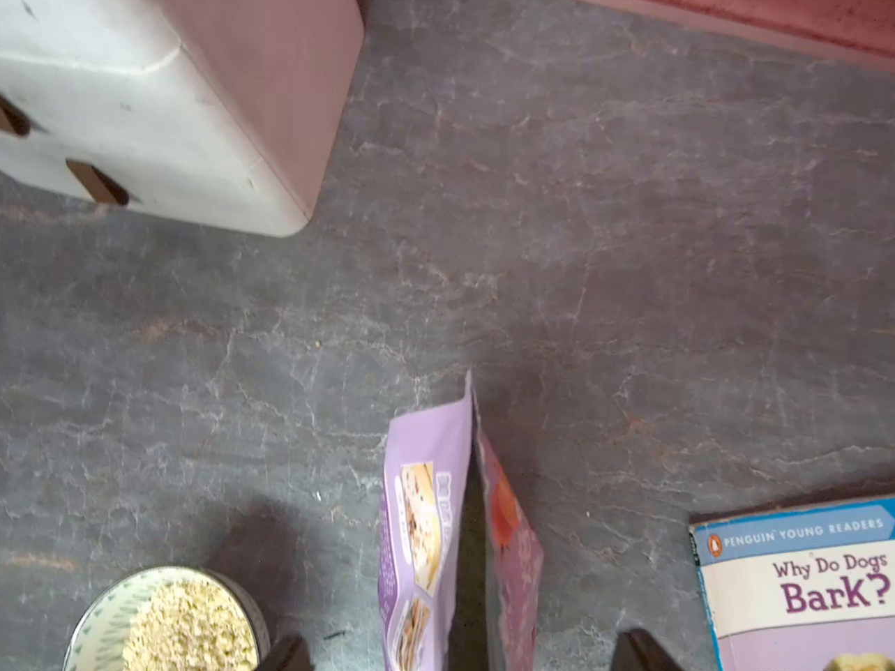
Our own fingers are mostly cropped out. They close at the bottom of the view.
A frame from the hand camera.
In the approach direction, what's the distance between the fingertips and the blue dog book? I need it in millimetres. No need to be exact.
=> 130 mm
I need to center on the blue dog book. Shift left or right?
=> Right
